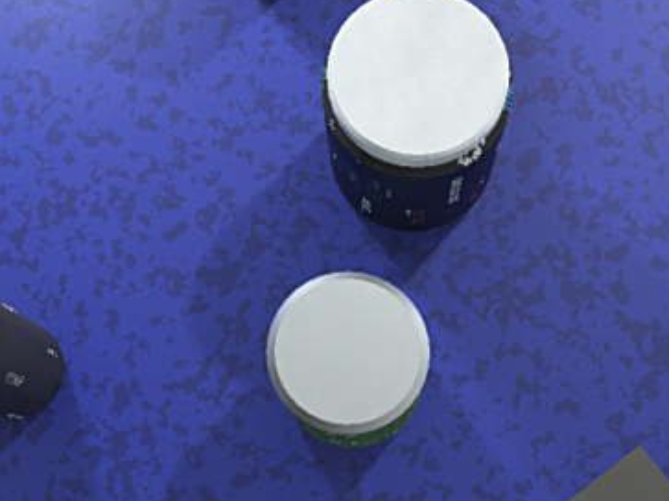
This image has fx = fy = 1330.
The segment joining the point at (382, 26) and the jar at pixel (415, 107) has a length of 4.1 centimeters.
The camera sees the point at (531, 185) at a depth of 72.8 centimeters.
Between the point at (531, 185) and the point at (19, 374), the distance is 29.1 centimeters.
